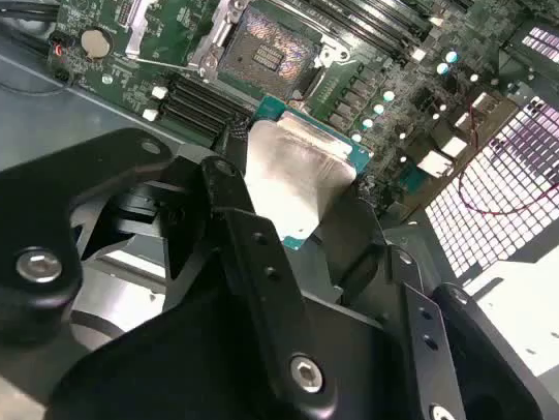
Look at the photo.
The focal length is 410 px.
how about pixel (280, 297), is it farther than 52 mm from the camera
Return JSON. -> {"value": true}
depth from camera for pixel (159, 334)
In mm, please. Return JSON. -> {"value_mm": 66}
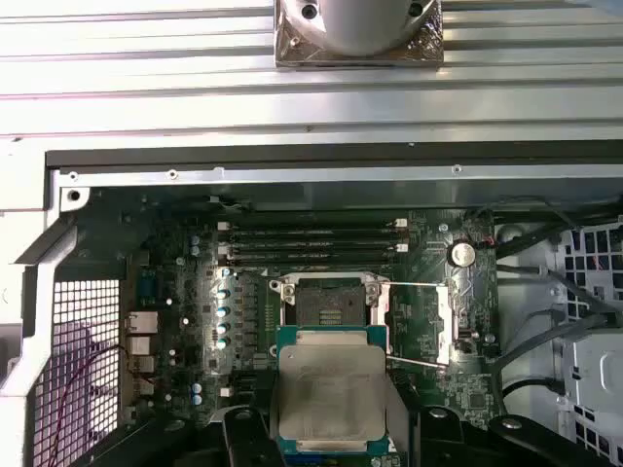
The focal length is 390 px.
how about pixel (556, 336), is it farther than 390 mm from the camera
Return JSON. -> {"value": false}
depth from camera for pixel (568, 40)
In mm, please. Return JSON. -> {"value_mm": 365}
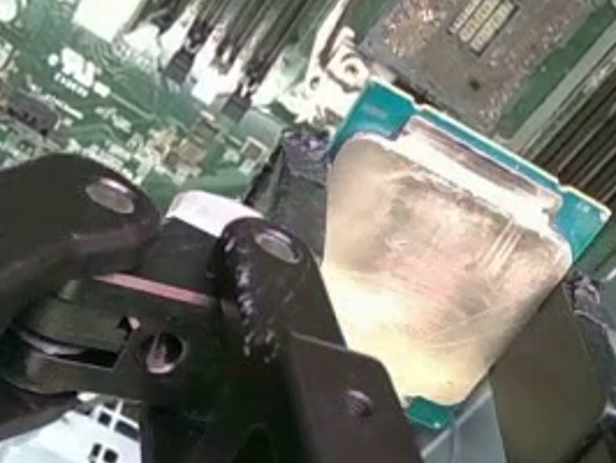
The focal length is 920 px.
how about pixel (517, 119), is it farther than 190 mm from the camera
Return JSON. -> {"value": true}
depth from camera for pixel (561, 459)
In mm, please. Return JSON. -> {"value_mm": 125}
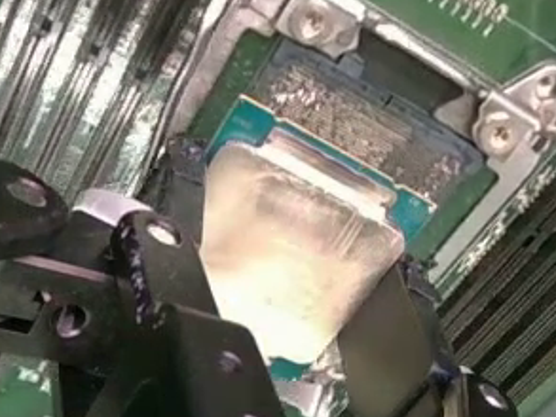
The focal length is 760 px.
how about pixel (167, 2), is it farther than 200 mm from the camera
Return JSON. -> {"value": false}
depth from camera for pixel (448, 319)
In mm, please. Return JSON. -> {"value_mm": 191}
